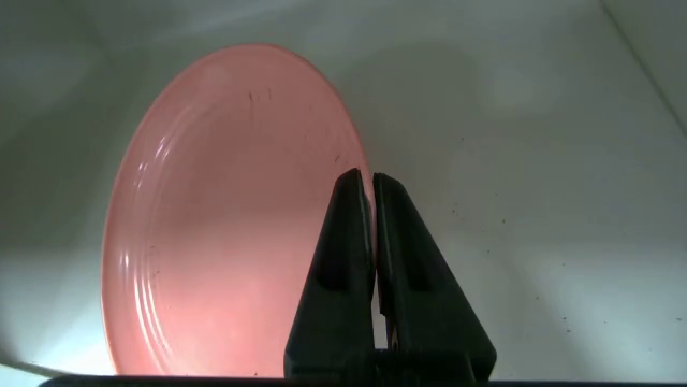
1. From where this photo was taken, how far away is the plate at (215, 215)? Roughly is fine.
The distance between the lens and the plate at (215, 215) is 7 inches.
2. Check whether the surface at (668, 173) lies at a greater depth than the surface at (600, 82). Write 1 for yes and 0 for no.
0
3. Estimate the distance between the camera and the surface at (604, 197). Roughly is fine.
The surface at (604, 197) has a depth from the camera of 7 inches.
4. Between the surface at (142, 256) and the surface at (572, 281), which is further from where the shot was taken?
Out of the surface at (572, 281) and the surface at (142, 256), the one further from the camera is the surface at (142, 256).
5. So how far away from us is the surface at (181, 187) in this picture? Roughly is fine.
Relative to the camera, the surface at (181, 187) sits at a depth of 7 inches.
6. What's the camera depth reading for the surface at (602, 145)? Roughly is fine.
The depth of the surface at (602, 145) is 7 inches.
